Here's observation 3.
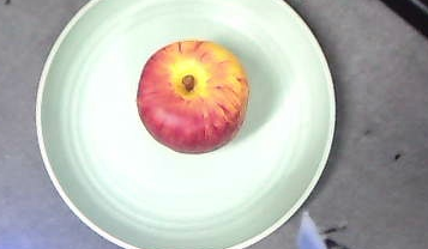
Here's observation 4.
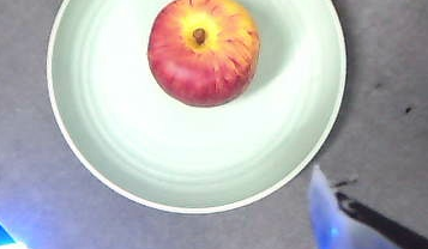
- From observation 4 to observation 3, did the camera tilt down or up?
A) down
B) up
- B
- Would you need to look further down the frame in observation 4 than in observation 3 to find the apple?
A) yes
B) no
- B
